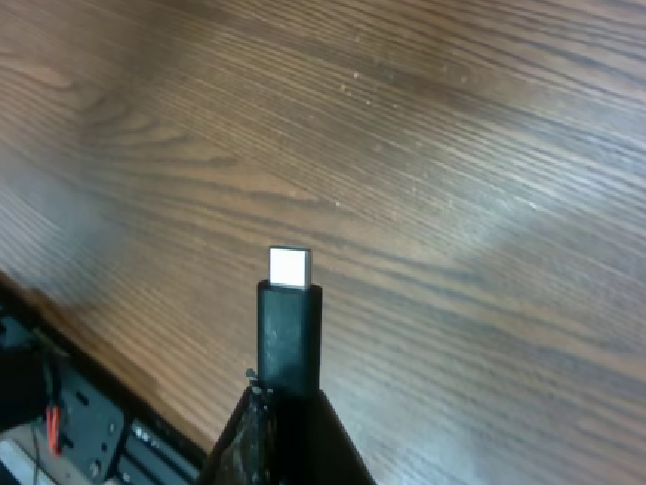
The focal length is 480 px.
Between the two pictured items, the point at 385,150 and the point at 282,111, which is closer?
the point at 385,150

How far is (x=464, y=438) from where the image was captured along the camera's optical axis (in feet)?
0.914

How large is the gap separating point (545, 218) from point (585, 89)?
0.225 feet

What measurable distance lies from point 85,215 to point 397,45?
0.937ft

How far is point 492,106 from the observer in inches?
10.61

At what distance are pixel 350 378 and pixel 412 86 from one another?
0.599ft

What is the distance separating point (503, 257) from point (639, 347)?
0.251 feet

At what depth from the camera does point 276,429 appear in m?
0.079

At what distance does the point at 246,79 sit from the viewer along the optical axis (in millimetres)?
331

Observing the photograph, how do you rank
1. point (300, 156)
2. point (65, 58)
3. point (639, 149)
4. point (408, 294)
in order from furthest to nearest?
point (65, 58) > point (300, 156) > point (408, 294) > point (639, 149)

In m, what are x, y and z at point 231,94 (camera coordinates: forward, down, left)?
(0.336, -0.105, 0.065)

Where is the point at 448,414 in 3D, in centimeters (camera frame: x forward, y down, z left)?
(28.2, 9.9, -7.2)

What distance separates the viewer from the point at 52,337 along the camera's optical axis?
40.0cm

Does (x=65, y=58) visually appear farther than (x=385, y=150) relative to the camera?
Yes

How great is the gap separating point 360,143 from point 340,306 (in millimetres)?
103

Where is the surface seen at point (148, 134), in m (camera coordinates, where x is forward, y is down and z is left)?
(0.367, -0.084, 0.136)

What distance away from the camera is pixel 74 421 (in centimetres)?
36.2

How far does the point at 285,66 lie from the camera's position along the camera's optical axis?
0.319m

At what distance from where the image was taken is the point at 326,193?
310 millimetres

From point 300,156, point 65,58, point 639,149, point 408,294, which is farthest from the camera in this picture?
point 65,58

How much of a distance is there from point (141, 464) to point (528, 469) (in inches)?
10.22

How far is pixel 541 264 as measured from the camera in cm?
26.2

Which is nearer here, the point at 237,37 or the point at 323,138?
the point at 323,138
